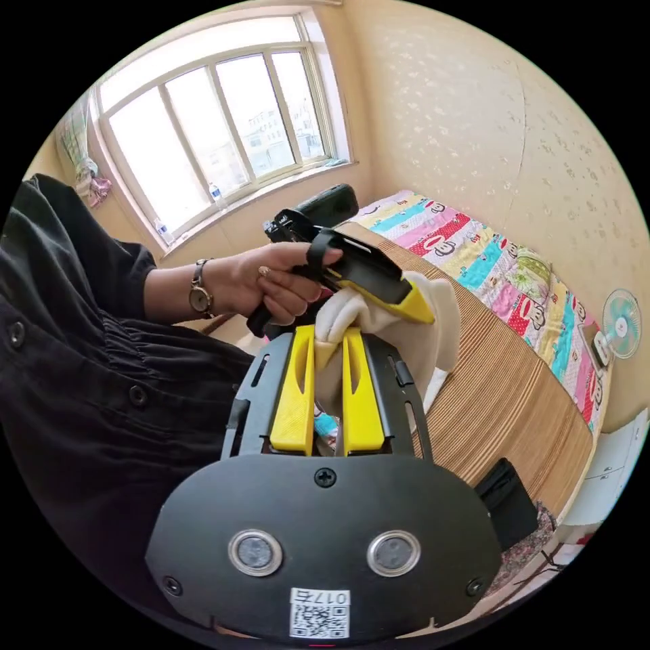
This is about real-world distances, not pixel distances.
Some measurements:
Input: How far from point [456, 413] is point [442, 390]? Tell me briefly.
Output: 10.5 cm
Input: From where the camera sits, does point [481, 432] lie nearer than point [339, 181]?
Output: yes
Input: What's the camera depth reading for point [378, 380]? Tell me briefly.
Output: Close to 8.1 cm.
